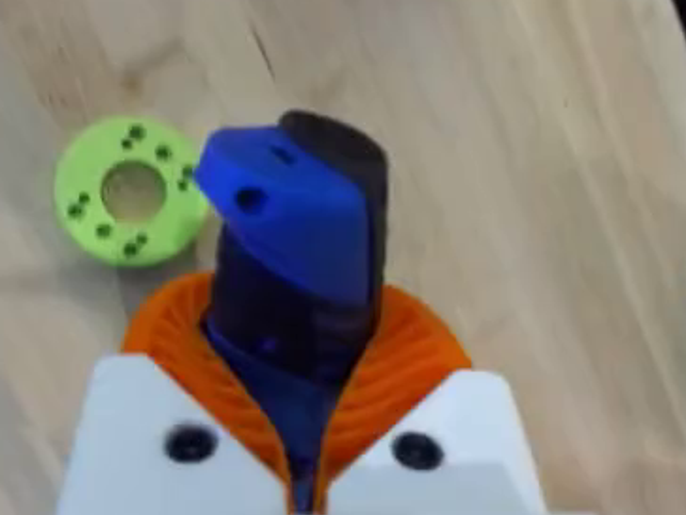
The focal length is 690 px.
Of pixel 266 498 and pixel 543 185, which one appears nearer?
pixel 266 498

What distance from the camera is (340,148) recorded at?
0.164 m

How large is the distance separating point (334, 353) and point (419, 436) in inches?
1.50

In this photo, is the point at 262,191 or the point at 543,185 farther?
the point at 543,185

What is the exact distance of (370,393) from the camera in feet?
0.490

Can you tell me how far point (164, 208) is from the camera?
1.306 feet

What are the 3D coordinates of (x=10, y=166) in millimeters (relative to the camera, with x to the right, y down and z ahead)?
(-193, -53, 384)

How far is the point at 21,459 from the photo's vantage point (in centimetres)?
39.8

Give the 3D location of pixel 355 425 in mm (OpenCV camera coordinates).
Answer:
(2, 34, 141)

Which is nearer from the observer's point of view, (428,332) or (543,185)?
(428,332)

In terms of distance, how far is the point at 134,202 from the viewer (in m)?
0.407

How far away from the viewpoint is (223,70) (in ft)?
1.400

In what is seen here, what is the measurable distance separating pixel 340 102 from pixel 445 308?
161mm

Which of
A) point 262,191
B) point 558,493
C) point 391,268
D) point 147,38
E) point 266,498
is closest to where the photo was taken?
point 266,498

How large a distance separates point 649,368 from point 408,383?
47.7 cm

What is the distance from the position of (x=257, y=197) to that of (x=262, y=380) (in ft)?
0.150

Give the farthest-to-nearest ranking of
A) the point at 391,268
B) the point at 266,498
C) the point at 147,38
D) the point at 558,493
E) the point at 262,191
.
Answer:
the point at 558,493, the point at 391,268, the point at 147,38, the point at 262,191, the point at 266,498

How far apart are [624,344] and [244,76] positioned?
35.6cm

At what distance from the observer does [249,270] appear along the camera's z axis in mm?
160

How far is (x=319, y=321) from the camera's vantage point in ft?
0.536

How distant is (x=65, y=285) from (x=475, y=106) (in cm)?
30.1

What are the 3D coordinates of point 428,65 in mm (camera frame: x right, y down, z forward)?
(58, -132, 478)

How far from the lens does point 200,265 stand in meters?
0.430
